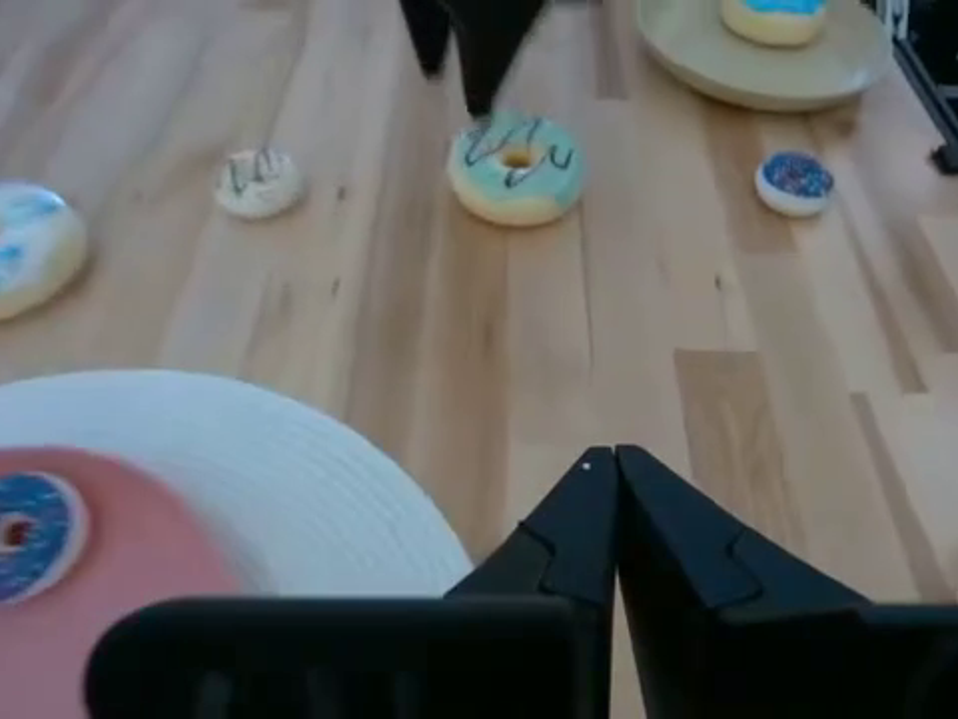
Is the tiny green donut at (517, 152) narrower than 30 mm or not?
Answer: no
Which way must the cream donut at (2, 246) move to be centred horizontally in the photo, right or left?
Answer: right
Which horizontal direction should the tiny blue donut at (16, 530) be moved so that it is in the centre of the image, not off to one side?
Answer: right
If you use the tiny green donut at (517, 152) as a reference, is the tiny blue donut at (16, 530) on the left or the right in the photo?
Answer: left
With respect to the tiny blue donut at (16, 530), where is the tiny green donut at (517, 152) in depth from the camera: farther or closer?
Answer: farther
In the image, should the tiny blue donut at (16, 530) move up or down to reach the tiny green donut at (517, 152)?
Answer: up
